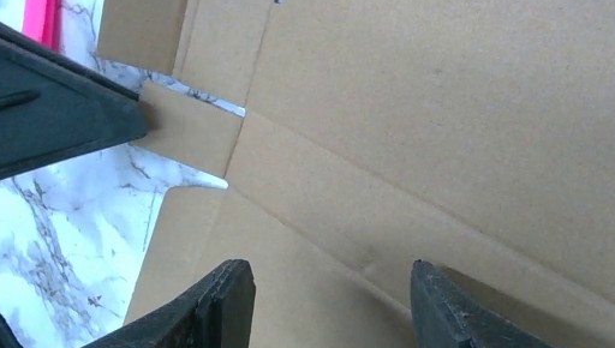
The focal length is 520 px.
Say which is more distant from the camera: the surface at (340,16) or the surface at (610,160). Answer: surface at (340,16)
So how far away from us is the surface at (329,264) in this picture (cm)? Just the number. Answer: 17.2
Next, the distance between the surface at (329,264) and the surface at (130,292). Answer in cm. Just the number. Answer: 12.7
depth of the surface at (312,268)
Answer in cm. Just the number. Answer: 17.7
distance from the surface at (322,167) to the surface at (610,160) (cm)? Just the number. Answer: 8.8
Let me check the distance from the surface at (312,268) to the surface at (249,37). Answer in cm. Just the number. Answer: 8.9
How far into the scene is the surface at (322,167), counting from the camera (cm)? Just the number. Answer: 17.6
